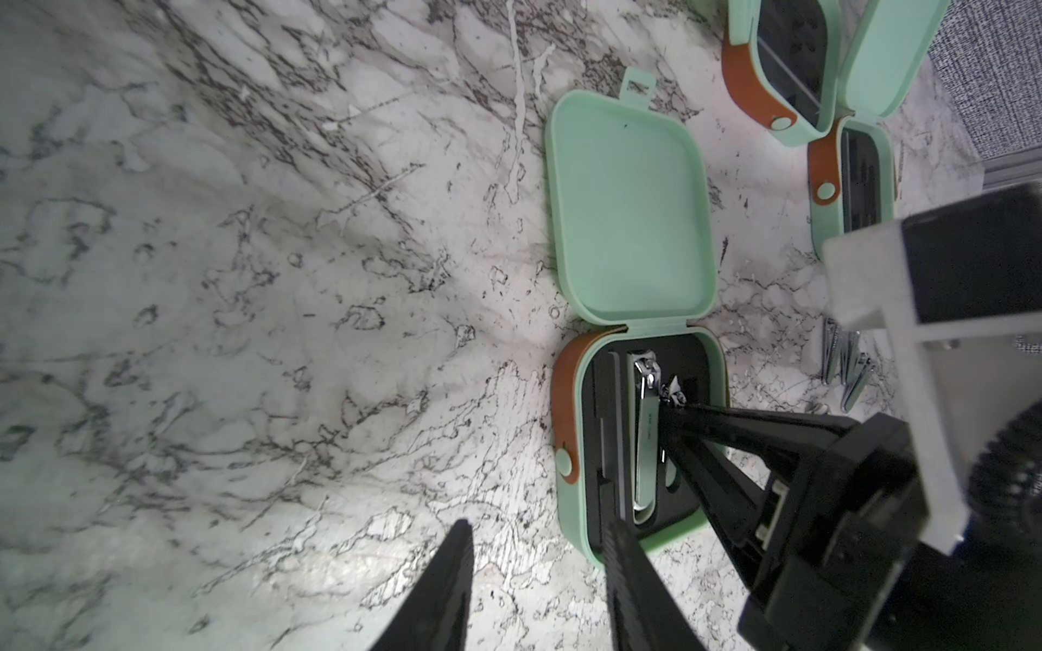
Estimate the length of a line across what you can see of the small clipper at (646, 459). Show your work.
Real size ≈ 8.1 cm
Opposite edges: (643, 351), (648, 518)
Size in pixels = √((648 − 643)² + (518 − 351)²) = 167 px
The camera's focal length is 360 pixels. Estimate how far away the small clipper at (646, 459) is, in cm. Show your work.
Distance = focal length × real size ÷ size in pixels = 360 × 8.1 ÷ 167 = 17.5 cm
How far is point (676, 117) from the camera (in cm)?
21.1
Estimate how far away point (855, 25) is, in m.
0.32
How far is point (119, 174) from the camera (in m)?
0.10
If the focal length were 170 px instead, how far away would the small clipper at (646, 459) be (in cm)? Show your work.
Distance = focal length × real size ÷ size in pixels = 170 × 8.1 ÷ 167 = 8.2 cm
